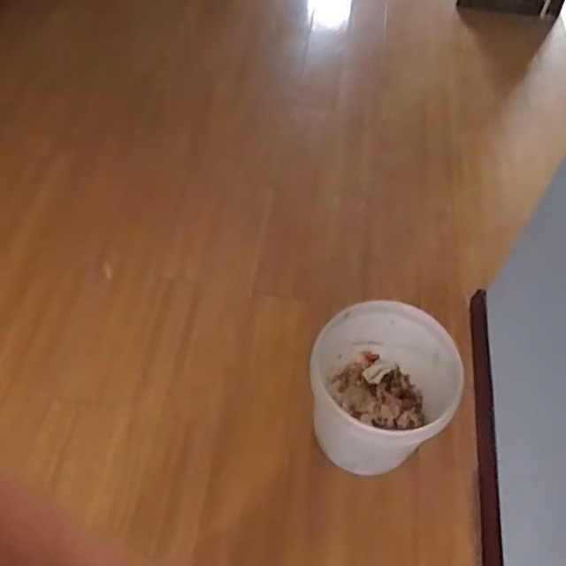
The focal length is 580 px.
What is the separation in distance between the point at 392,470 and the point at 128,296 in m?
0.856

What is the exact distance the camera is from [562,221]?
1.210 metres

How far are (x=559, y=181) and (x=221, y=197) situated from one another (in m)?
1.032

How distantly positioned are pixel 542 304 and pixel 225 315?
0.801 meters

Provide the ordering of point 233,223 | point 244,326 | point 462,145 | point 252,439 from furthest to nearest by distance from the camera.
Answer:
1. point 462,145
2. point 233,223
3. point 244,326
4. point 252,439

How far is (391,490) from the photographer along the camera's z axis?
1316 mm

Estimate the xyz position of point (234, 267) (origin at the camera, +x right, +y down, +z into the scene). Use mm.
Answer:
(-140, -45, 1693)

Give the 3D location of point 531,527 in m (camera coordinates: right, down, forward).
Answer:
(0.535, 0.526, 1.255)

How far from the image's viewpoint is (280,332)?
5.087 feet

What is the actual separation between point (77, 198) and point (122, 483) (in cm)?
90.5

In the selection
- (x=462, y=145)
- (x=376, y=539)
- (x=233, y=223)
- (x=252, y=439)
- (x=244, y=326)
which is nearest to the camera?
(x=376, y=539)

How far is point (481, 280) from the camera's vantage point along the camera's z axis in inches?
66.07

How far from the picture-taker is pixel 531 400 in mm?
1305

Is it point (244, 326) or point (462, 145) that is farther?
point (462, 145)

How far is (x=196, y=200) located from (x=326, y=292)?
1.752ft

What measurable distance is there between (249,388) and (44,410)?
618mm

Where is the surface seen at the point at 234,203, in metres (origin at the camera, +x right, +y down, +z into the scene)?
(-0.154, -0.253, 1.867)

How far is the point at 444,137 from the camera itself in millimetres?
2112

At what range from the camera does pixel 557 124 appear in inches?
89.01

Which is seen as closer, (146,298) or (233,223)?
(146,298)

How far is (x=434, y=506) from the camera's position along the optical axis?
4.181 feet

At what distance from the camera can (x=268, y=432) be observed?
1406mm

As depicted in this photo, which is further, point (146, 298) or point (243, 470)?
point (146, 298)
